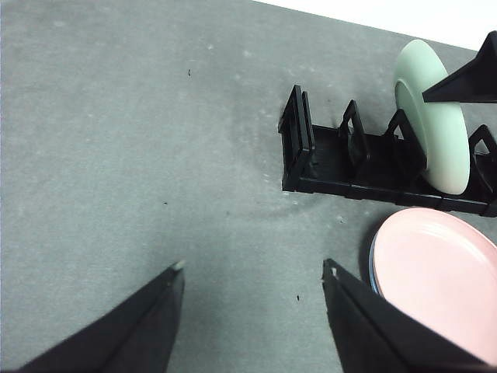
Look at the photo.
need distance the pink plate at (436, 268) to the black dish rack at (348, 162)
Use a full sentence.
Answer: As the crow flies, the pink plate at (436, 268) to the black dish rack at (348, 162) is 17.2 cm.
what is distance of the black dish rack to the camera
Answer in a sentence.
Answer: The camera's distance to the black dish rack comes out to 48.8 cm.
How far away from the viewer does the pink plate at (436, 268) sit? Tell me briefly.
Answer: The depth of the pink plate at (436, 268) is 42.8 cm.
